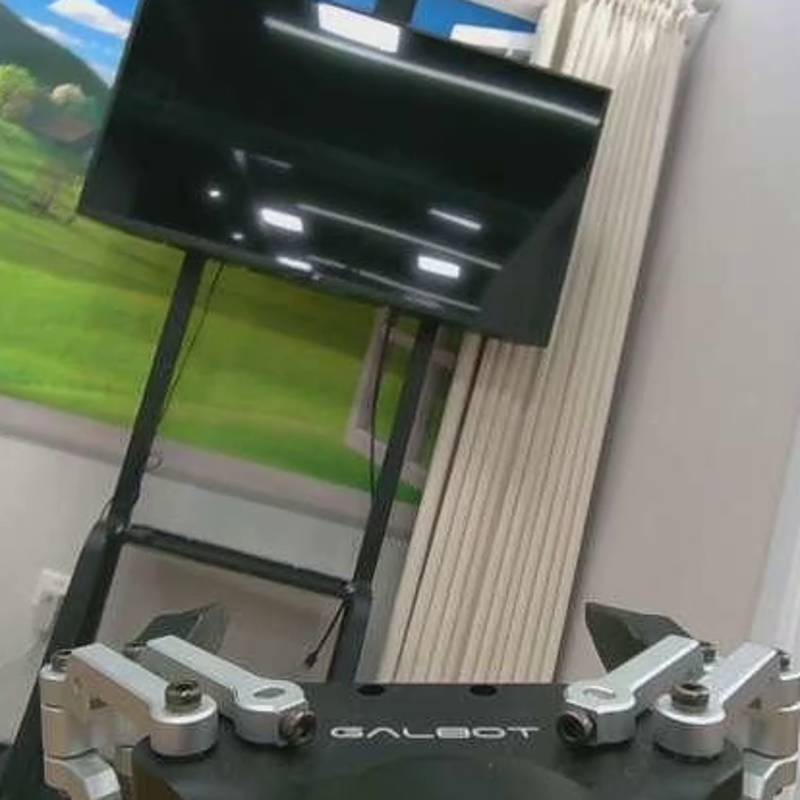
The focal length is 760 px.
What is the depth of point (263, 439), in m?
1.705
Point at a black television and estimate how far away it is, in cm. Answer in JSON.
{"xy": [352, 153], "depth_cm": 150.5}
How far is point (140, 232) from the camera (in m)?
1.455
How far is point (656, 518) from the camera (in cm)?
145.6
